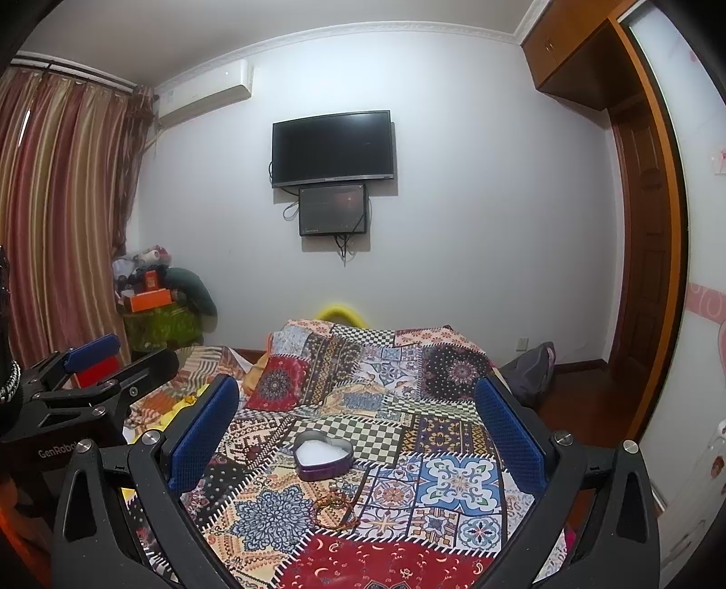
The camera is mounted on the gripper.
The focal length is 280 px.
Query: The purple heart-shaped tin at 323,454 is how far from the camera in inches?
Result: Around 16.1 in.
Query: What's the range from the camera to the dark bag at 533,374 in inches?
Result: I'd estimate 52.8 in.
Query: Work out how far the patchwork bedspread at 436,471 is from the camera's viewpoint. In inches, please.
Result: It's roughly 14.6 in from the lens.
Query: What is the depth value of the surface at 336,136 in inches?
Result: Approximately 57.1 in.
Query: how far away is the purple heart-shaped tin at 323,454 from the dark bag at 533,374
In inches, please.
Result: About 57.0 in apart.
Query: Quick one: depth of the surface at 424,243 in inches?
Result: Looks like 62.5 in.
